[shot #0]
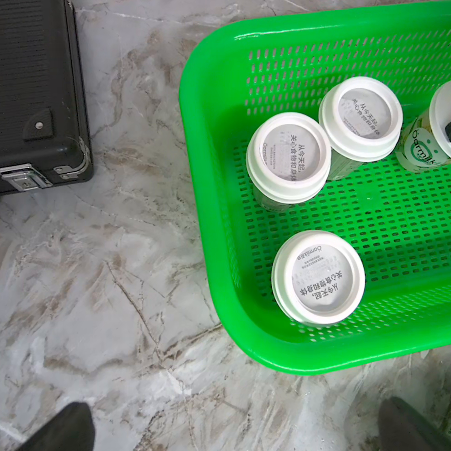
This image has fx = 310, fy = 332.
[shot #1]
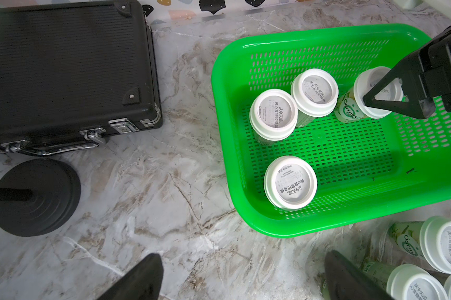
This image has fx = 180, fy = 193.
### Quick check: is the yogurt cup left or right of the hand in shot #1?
right

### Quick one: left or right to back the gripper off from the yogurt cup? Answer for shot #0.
left

